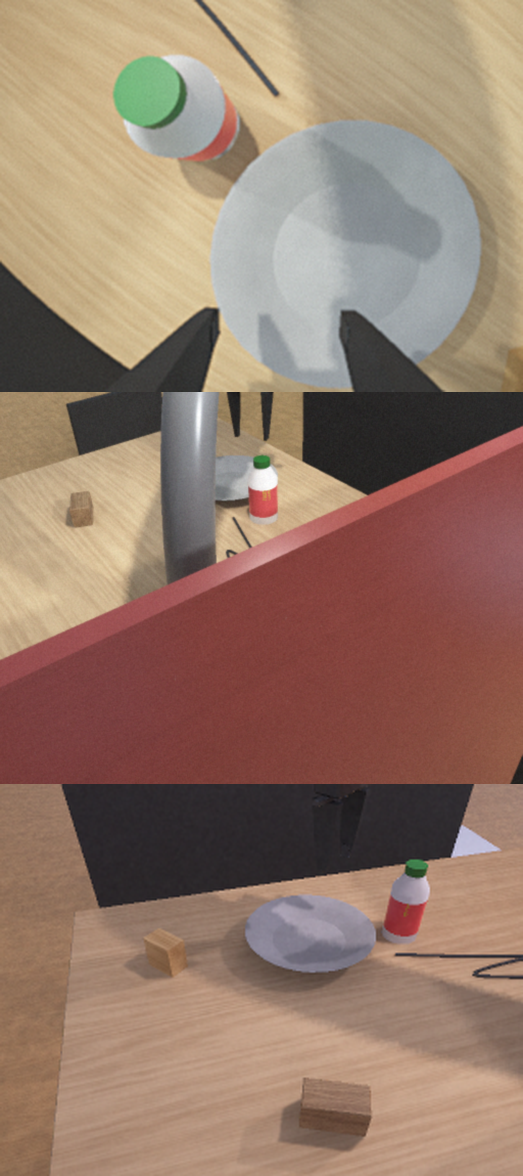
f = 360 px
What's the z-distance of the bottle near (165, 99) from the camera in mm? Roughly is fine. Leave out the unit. 140
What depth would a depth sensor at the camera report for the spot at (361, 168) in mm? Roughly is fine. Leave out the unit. 249
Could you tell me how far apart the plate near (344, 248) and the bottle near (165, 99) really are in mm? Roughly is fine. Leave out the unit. 173
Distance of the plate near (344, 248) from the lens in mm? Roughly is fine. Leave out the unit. 257
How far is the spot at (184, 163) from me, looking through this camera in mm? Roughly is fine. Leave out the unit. 262
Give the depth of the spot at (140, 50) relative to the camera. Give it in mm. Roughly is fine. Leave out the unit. 258
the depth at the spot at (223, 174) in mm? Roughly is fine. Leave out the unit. 262
